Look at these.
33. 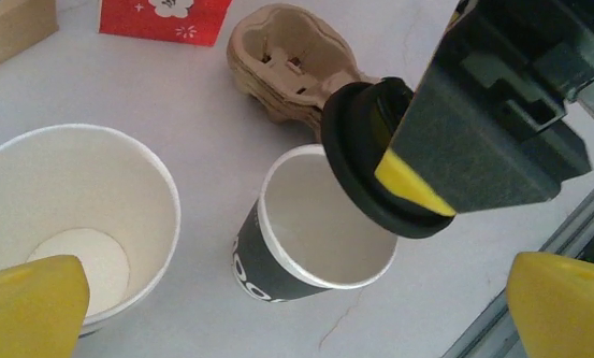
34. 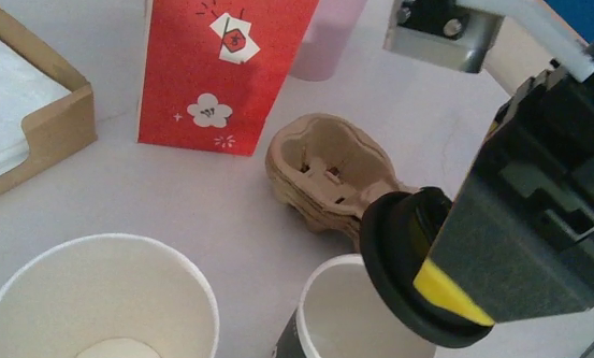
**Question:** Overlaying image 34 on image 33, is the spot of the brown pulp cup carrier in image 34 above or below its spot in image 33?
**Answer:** below

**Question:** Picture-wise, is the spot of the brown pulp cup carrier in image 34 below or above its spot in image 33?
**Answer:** below

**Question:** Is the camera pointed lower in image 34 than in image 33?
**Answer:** no

